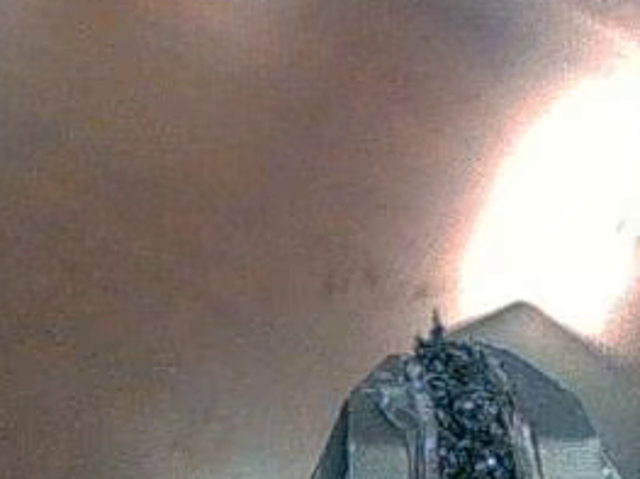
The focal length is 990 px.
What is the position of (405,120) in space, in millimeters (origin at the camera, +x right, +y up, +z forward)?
(46, 63, 531)

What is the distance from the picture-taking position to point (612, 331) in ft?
1.352

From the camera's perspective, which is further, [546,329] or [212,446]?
[546,329]

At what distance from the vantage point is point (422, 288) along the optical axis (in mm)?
414

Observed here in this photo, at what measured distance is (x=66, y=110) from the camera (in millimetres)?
472

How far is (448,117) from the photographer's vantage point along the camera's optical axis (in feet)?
1.782

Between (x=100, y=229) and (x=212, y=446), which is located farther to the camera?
(x=100, y=229)

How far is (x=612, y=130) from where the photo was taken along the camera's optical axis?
1.860 feet

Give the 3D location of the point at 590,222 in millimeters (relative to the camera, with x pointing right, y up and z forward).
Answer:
(132, 8, 480)

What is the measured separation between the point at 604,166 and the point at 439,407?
46.6cm

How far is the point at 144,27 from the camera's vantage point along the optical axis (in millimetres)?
557

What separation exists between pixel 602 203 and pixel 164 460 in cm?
28.1

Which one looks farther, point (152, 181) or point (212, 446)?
point (152, 181)

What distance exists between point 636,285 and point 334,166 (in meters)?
0.152

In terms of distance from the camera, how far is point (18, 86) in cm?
48.1

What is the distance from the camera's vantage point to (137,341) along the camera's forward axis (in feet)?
1.174

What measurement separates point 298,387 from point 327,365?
1.7cm
